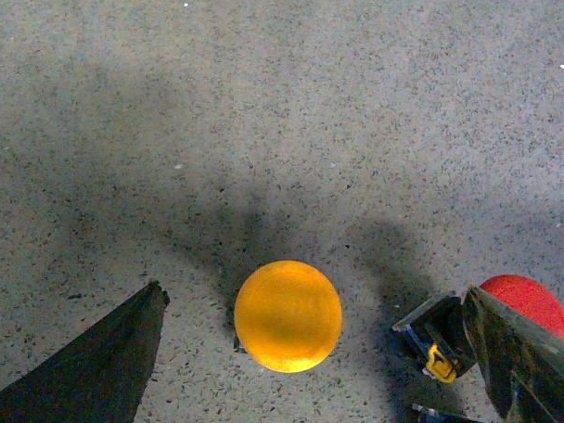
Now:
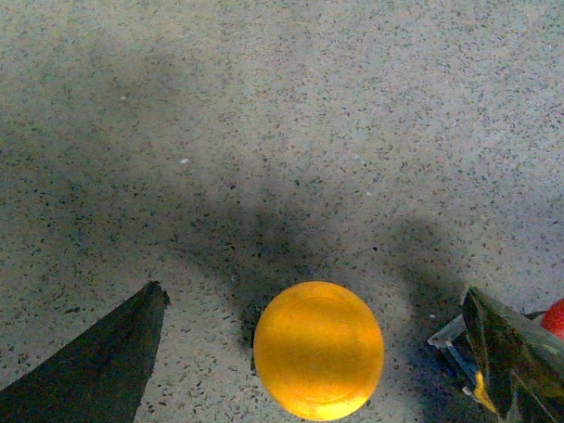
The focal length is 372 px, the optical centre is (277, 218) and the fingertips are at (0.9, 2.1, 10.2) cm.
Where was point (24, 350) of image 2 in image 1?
[30, 331]
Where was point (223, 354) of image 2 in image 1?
[209, 337]
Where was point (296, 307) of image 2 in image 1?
[270, 279]
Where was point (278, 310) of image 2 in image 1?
[255, 281]
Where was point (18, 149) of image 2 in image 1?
[29, 153]
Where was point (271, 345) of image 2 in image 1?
[248, 309]
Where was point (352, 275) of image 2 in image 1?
[327, 269]
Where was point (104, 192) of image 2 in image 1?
[106, 192]
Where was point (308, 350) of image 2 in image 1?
[279, 313]
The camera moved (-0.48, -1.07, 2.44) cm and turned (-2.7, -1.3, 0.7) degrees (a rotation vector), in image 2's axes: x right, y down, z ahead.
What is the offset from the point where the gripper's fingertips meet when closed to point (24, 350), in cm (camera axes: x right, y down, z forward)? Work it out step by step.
Same point in image 1: (30, 331)
Lens distortion: small
With the camera's turn undone = (30, 331) rotated by (2.7, 1.3, -0.7) degrees = (46, 313)
Parallax in y = 313 - 350 = -37 px
Pixels from centre = 313 - 218 = 95 px
Depth = (focal length * move down - pixels from centre * move ahead) / parallax = (372 * (-1.07) - 95 * 2.44) / (-37) = (-398.04 - 231.8) / (-37) = -629.84 / (-37) = 17.0 cm
Right of the camera: about -11.7 cm
Down from the camera: about 6.1 cm
From the fingertips = (right, down, depth) - fingertips = (-11.7, 6.1, 17.0) - (0.9, 2.1, 10.2) = (-12.6, 4.0, 6.8) cm
Is that point where the fingertips would close? no
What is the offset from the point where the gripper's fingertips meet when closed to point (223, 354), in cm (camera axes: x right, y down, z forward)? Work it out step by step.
Same point in image 1: (209, 337)
Lens distortion: small
With the camera's turn undone = (209, 337) rotated by (2.7, 1.3, -0.7) degrees = (220, 318)
Parallax in y = 318 - 354 = -36 px
Pixels from centre = 318 - 218 = 100 px
Depth = (focal length * move down - pixels from centre * move ahead) / parallax = (372 * (-1.07) - 100 * 2.44) / (-36) = (-398.04 - 244) / (-36) = -642.04 / (-36) = 17.8 cm
Right of the camera = (x - centre x) * depth / focal length = (223 - 277) * 17.8 / 372 = -2.6 cm
Down from the camera = (y - centre y) * depth / focal length = (354 - 218) * 17.8 / 372 = 6.5 cm
From the fingertips = (right, down, depth) - fingertips = (-2.6, 6.5, 17.8) - (0.9, 2.1, 10.2) = (-3.5, 4.4, 7.6) cm
Is that point where the fingertips would close? no
